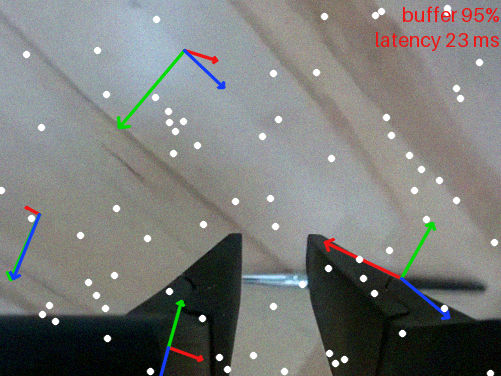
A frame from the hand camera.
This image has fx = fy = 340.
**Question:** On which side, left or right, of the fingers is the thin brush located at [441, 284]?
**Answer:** Right.

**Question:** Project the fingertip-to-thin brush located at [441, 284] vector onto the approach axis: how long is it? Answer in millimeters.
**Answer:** 48 mm.

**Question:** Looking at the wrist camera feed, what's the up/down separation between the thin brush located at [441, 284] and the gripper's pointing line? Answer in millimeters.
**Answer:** Down by 49 mm.

